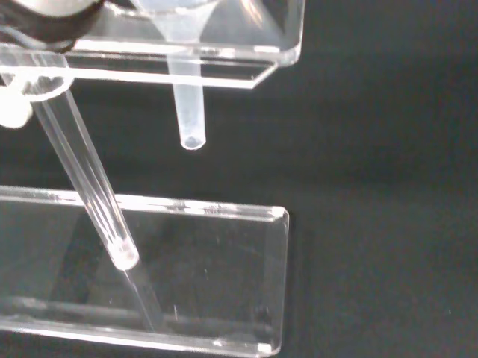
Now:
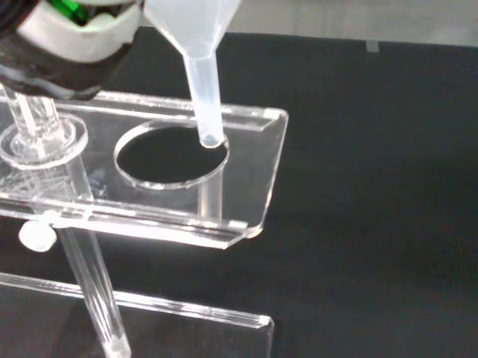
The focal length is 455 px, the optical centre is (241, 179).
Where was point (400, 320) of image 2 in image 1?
[424, 201]
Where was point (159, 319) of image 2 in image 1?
[165, 220]
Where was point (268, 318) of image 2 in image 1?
[282, 209]
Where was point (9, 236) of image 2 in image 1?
out of view
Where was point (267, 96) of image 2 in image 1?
out of view
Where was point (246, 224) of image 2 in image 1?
[277, 48]
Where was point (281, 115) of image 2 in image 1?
out of view
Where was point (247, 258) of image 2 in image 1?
[254, 152]
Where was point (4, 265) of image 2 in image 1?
out of view
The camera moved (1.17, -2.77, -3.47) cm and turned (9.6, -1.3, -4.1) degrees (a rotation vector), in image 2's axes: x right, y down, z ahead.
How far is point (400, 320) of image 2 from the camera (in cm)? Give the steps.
Same point in image 1: (424, 201)
Lens distortion: small
Without the rotation = (424, 201) rotated by (-9.6, 1.3, 4.1) degrees = (436, 293)
Parallax in x = 436 - 400 = 36 px
Pixels from centre = 436 - 241 = 195 px
Depth = (focal length * move right - pixels from centre * move ahead) / parallax = (455 * 1.17 - 195 * (-3.47)) / 36 = (532.35 - (-676.65)) / 36 = 1209 / 36 = 33.6 cm
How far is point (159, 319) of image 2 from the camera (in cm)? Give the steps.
Same point in image 1: (165, 220)
Lens distortion: small
Without the rotation = (165, 220) rotated by (-9.6, 1.3, 4.1) degrees = (168, 293)
Parallax in y = 293 - 319 = -26 px
Pixels from centre = 293 - 179 = 114 px
Depth = (focal length * move down - pixels from centre * move ahead) / parallax = (455 * (-2.77) - 114 * (-3.47)) / (-26) = (-1260.35 - (-395.58)) / (-26) = -864.77 / (-26) = 33.3 cm
